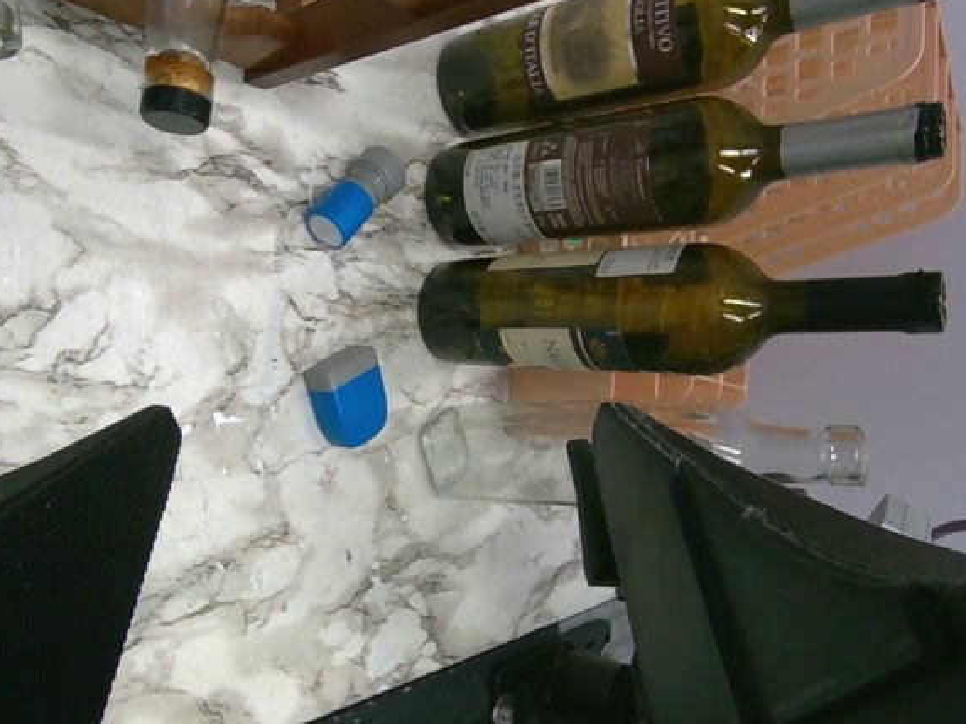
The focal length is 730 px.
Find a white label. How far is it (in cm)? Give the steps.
Pixel: (647, 260)
Edge pixels: (599, 263), (677, 259)
Span in pixels = sqrt((677 - 599)^2 + (263 - 259)^2) = 78 px
Real span ≈ 4.3 cm
Depth = focal length * real span / span in pixels = 730 * 4.3 / 78 = 40.2 cm
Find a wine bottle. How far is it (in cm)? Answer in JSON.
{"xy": [667, 32], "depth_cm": 40.8}
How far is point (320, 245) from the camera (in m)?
0.431
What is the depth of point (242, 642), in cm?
38.9
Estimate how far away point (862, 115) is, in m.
0.353
